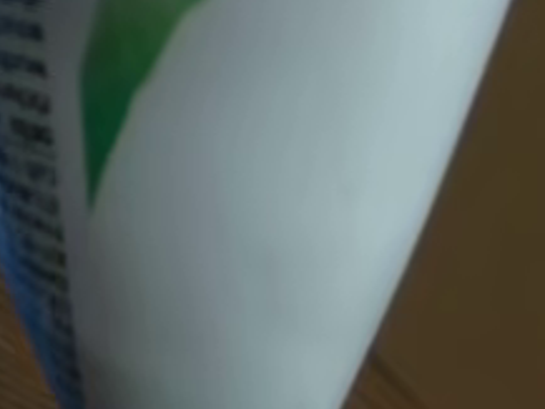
distance from camera to pixel (151, 184): 0.061 meters.
pixel (131, 294) depth from viewpoint: 0.065 meters.
real distance pixel (480, 262) to pixel (508, 237): 0.024 meters.
spatial distance pixel (151, 184) to pixel (523, 81): 0.214 meters.
pixel (470, 244) depth value: 0.340 meters.
